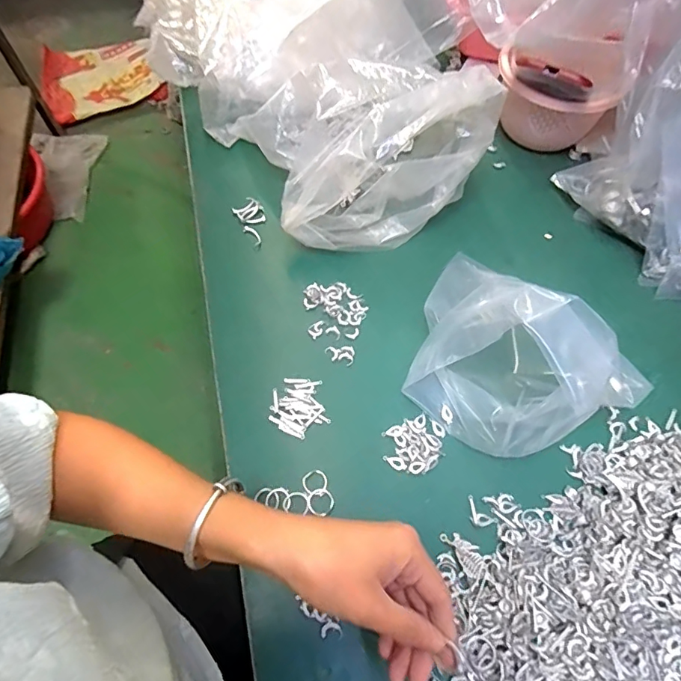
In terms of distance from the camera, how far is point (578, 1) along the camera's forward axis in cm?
47.7

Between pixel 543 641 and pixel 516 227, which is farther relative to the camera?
pixel 516 227

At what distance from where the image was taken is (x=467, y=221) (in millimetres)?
552

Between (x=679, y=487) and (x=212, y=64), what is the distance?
614 millimetres

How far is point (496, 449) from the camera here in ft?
1.25

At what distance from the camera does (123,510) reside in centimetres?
29.7

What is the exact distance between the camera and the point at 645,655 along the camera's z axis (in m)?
0.33

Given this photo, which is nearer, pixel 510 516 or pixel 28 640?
pixel 28 640

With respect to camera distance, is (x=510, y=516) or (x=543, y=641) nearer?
(x=543, y=641)

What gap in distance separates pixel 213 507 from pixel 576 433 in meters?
0.32

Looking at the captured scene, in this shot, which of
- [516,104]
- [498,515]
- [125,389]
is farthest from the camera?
[125,389]

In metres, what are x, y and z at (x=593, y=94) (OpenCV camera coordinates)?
(0.274, -0.267, 0.515)

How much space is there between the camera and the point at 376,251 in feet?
1.71

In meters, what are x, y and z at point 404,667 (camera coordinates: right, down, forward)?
(0.038, 0.195, 0.282)

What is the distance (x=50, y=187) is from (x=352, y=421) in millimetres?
1441

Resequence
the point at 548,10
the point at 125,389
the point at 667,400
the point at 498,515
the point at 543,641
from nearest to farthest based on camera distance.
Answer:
the point at 543,641 < the point at 498,515 < the point at 667,400 < the point at 548,10 < the point at 125,389

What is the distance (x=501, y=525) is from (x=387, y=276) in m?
0.26

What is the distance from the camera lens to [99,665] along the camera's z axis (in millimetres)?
216

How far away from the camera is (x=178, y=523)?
302mm

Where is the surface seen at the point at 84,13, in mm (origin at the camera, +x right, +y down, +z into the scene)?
(-1078, -1378, 2000)

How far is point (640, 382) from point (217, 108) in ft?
1.75

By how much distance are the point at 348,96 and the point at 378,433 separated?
0.31 m

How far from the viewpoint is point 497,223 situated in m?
0.55
